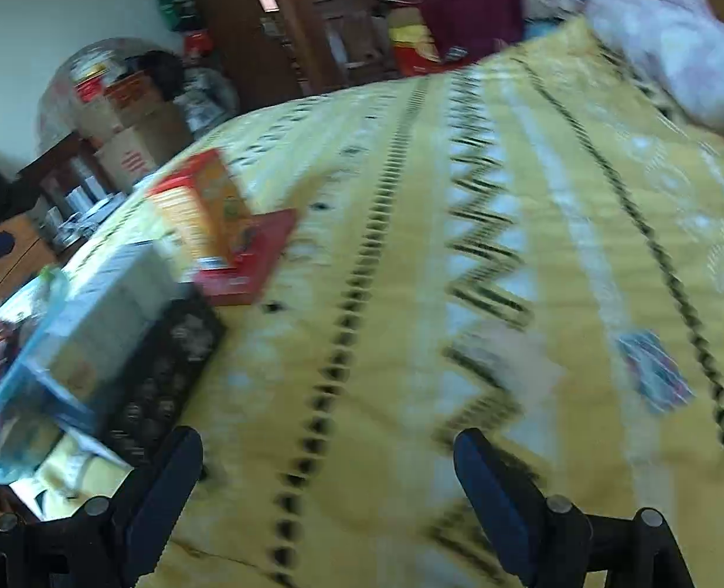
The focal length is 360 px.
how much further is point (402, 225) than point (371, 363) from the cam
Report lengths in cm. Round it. ~14 cm.
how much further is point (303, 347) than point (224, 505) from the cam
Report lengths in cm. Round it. ~11 cm.
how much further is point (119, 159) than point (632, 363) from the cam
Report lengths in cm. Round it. ~124 cm.
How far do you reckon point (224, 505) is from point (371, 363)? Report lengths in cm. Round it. ~16 cm.
